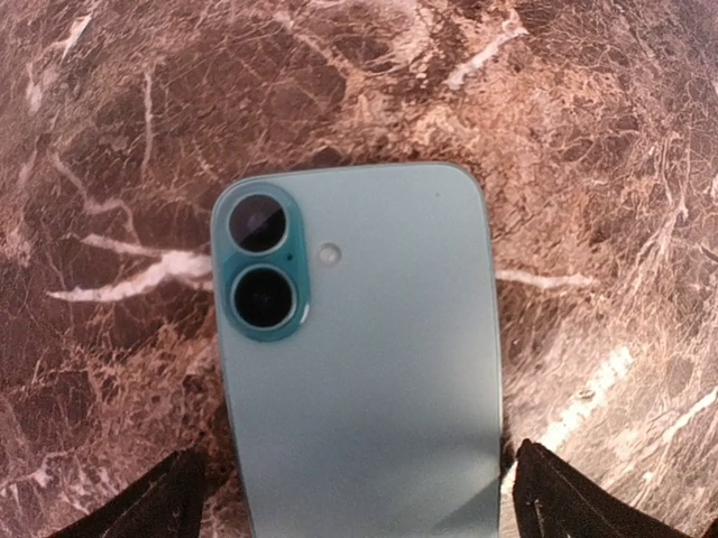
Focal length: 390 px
the teal phone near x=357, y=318 offset from fingertips along pointing direction = 1.6 cm
Up or down in image to aim the gripper at the teal phone = up
